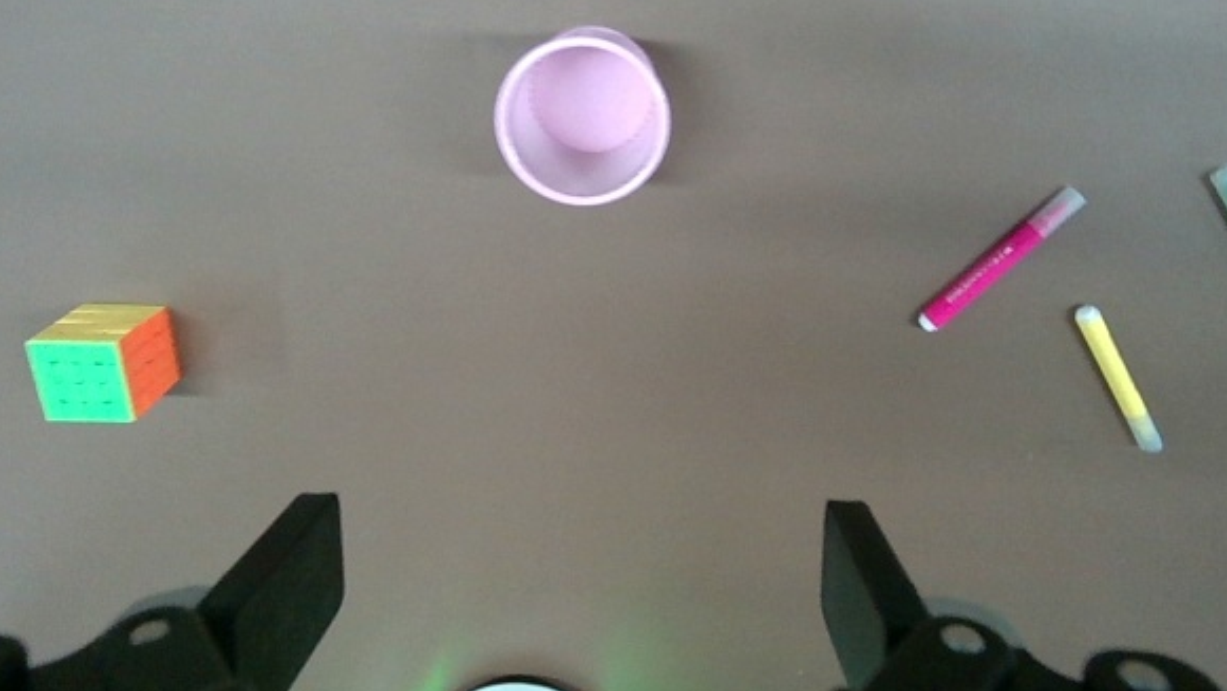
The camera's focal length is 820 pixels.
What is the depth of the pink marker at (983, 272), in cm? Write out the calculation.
True size ≈ 13.4 cm
Opposite edges: (922, 327), (1076, 192)
Size in the image = sqrt((1076 - 922)^2 + (327 - 192)^2) = 205 px
Distance = focal length * true size / size in the image = 820 * 13.4 / 205 = 53.6 cm
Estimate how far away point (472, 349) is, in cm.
58.6
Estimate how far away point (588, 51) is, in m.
0.509
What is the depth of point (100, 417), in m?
0.542
